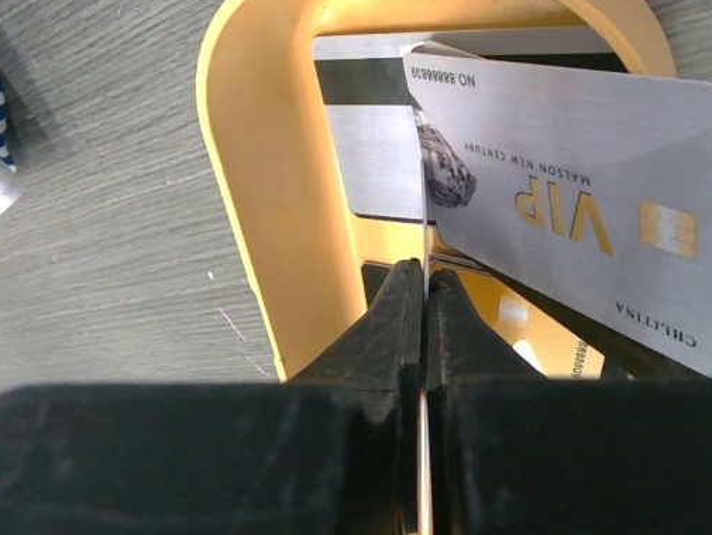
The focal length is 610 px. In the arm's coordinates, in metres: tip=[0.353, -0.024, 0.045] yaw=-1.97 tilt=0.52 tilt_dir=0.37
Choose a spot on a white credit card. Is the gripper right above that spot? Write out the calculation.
White credit card: pixel (581, 196)
Where the gripper would land: (473, 210)
Gap right in the image ≈ 0.035 m
Gap up in the image ≈ 0.035 m
Image right, in the arm's axes = (cos(yaw), sin(yaw)) = (cos(-1.97), sin(-1.97)) = (-0.389, -0.921)
Image up, in the arm's axes = (-sin(yaw), cos(yaw)) = (0.921, -0.389)
Move = gap right * image right + gap up * image up = 0.035 * (-0.389, -0.921) + 0.035 * (0.921, -0.389) = (0.019, -0.046) m
New position = tip + move = (0.353, -0.024) + (0.019, -0.046) = (0.372, -0.070) m
Distance to move = sqrt(0.019^2 + (-0.046)^2) = 0.050 m
Lined up (within 0.02 m)? 0.050 >= 0.02, so no
